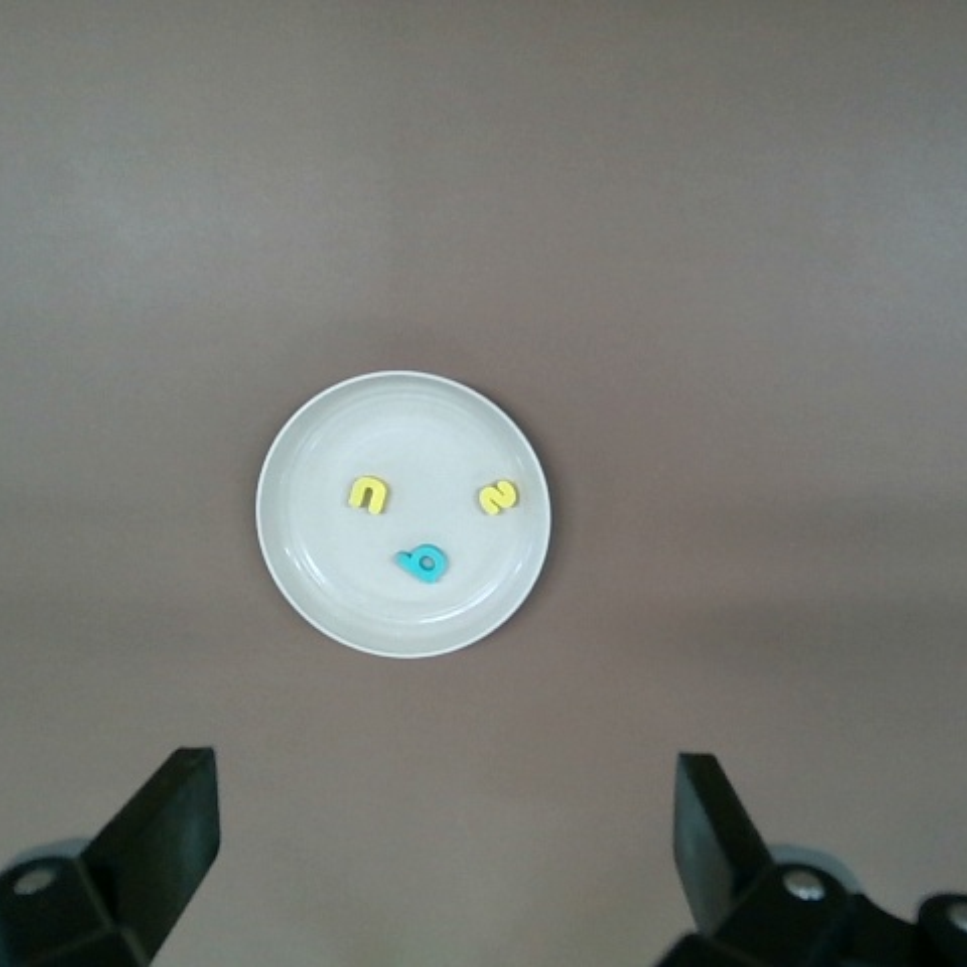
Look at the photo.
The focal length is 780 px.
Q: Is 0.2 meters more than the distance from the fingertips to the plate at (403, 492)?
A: no
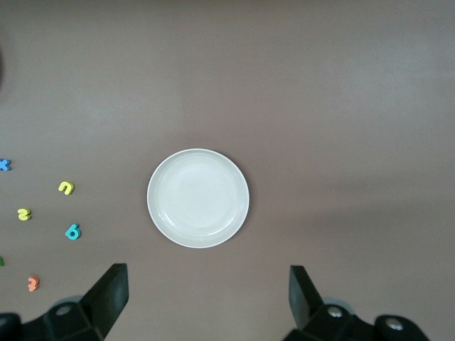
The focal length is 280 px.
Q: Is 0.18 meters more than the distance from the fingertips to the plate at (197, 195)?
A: no
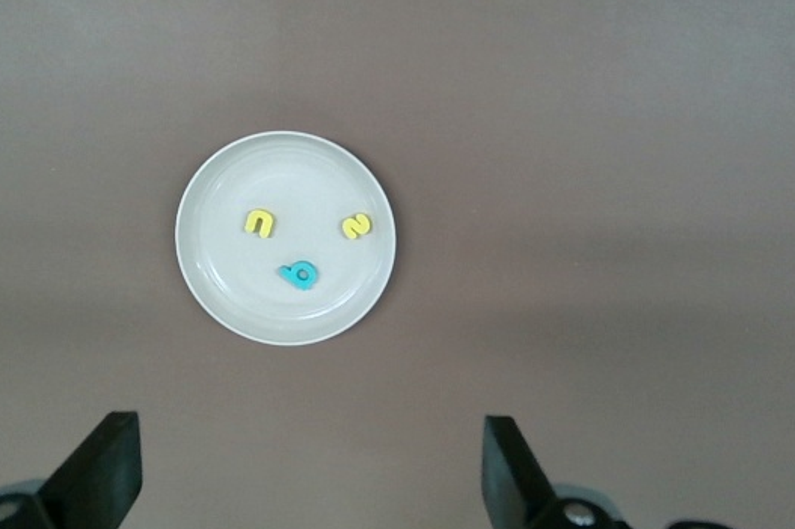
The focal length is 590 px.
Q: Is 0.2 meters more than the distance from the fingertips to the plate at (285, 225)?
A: no
